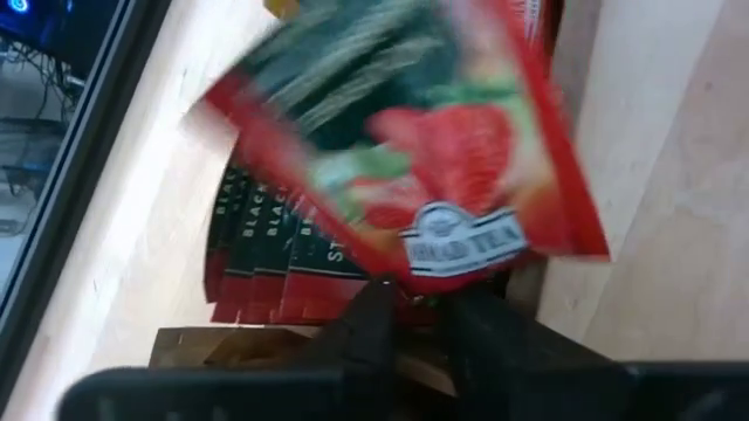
In the photo, the stacked red sachets seen at (253,253) appears, relative to the red sachet seen at (423,139), more to the left.
The vertical direction in the picture that takes the red sachet seen at (423,139) to the stacked red sachets seen at (253,253) is down.
